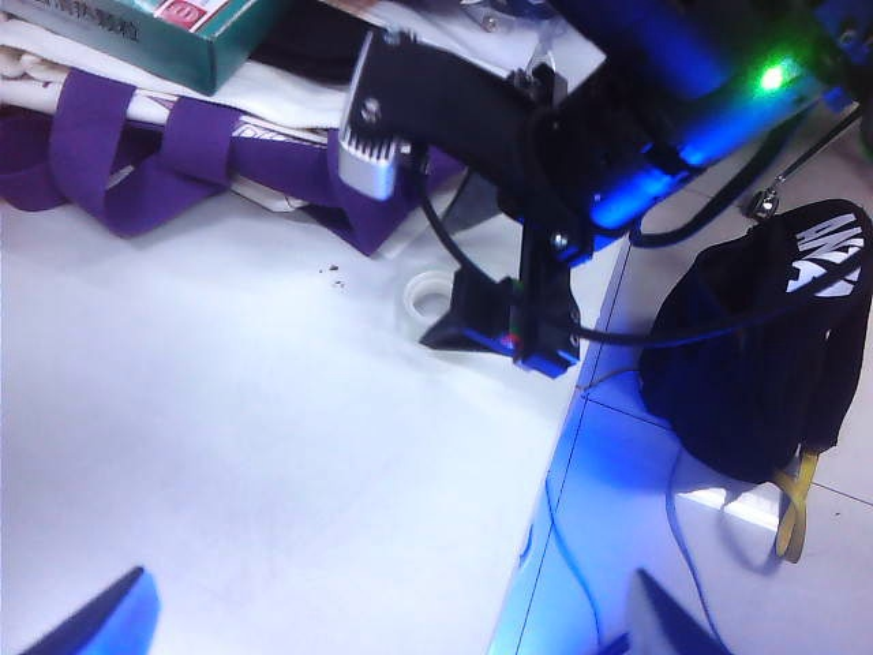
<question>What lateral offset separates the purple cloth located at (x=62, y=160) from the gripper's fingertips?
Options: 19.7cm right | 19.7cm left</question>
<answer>19.7cm left</answer>
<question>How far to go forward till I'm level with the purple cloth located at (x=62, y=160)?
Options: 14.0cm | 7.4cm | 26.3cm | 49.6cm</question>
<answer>26.3cm</answer>
